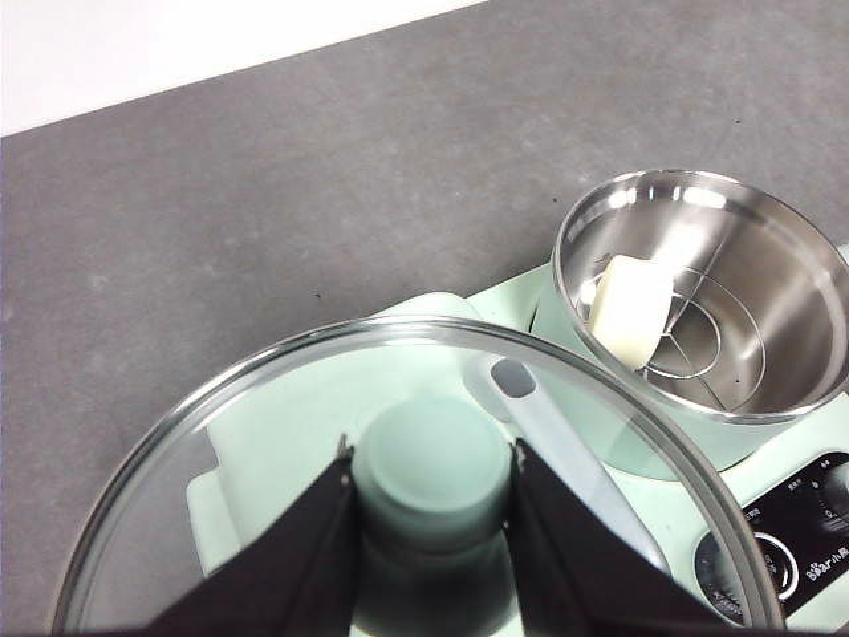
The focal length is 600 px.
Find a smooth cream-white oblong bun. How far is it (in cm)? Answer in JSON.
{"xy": [632, 301], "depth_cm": 32.8}
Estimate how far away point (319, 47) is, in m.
0.63
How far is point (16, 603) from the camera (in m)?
0.34
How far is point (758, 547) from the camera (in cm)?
14.2
